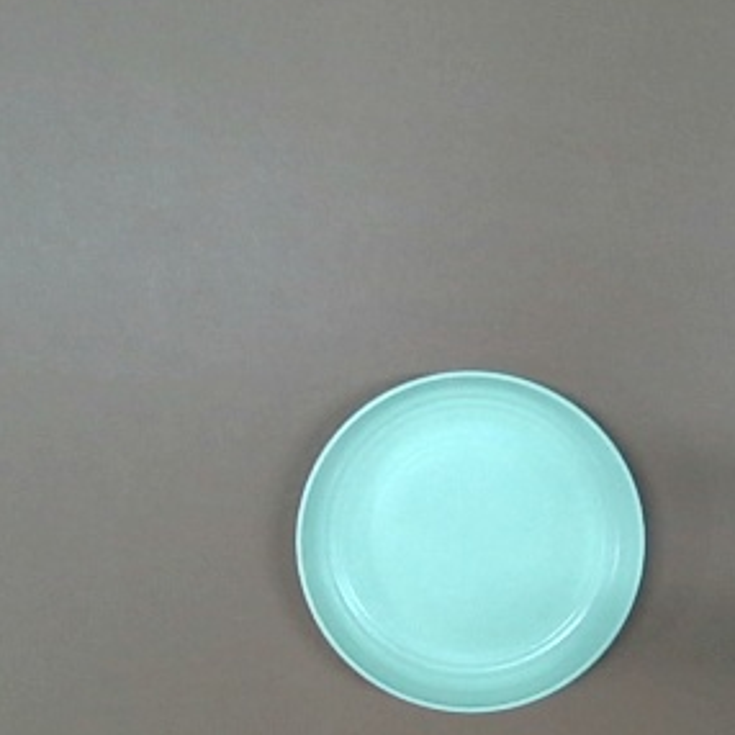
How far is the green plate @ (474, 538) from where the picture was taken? The green plate @ (474, 538) is at a depth of 23.4 inches.
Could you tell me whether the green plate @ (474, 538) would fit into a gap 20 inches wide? Yes.
